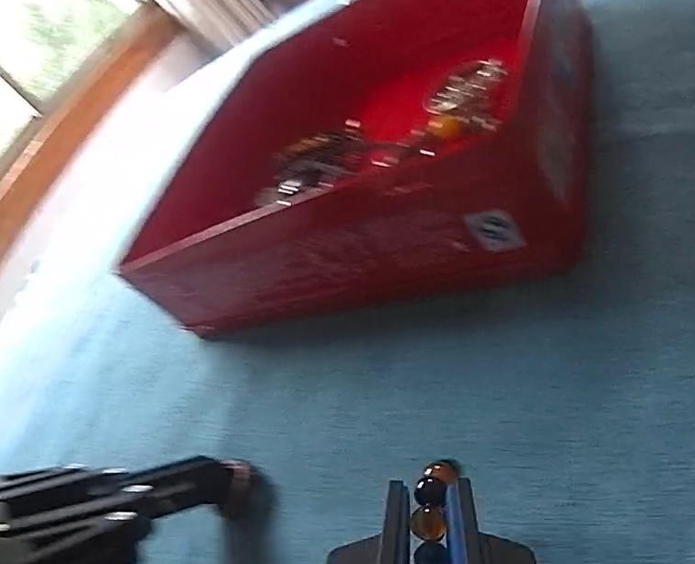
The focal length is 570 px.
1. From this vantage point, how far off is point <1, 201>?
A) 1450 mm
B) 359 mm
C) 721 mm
A
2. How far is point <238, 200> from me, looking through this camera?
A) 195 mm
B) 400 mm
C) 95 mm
B
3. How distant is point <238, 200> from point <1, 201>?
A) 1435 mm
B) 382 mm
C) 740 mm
A
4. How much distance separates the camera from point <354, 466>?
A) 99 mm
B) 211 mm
B
